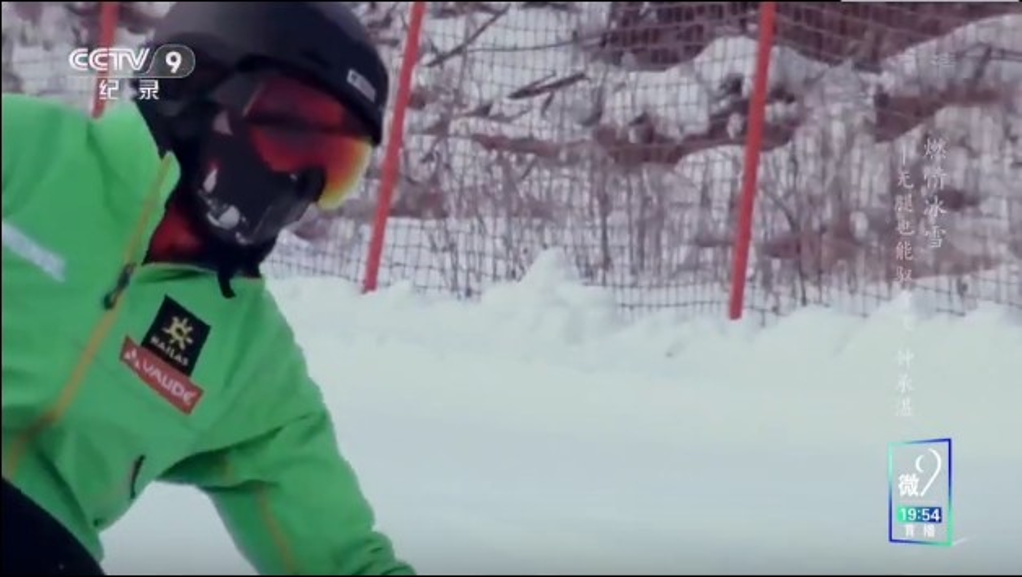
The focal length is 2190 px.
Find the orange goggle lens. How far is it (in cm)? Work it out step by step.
Location: (310, 135)
Edges: (256, 91), (362, 177)
Span in the image = sqrt((362 - 256)^2 + (177 - 91)^2) = 136 px
Real span: about 12.5 cm
Depth = focal length * real span / span in the image = 2190 * 12.5 / 136 = 201.3 cm
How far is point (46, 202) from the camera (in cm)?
190.8
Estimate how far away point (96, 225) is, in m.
1.926
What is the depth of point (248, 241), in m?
2.032
